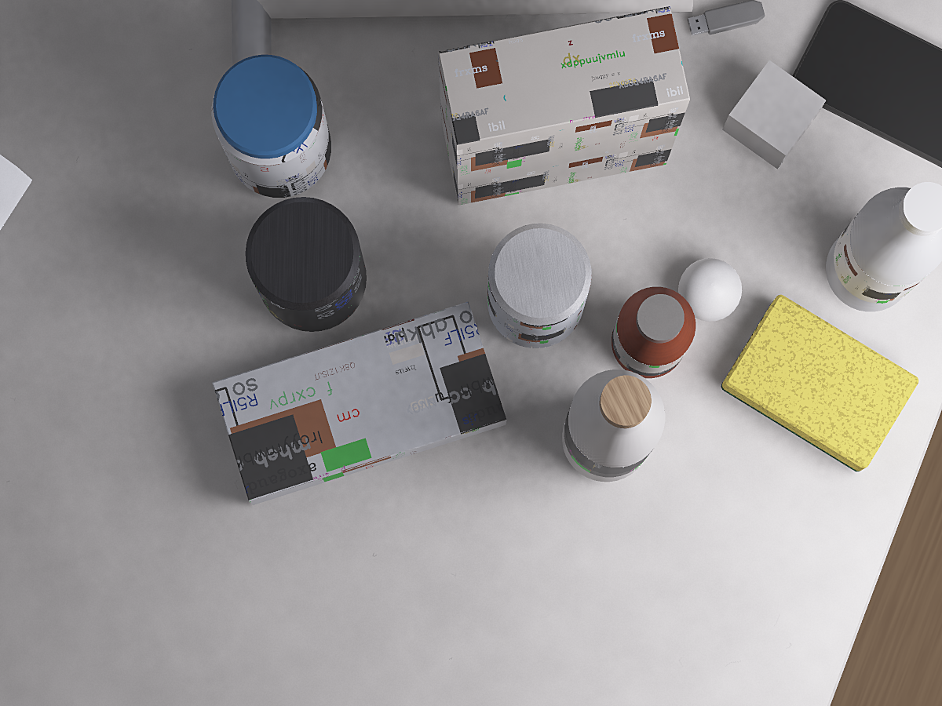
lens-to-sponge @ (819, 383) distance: 1.7 metres
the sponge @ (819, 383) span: 0.1 metres
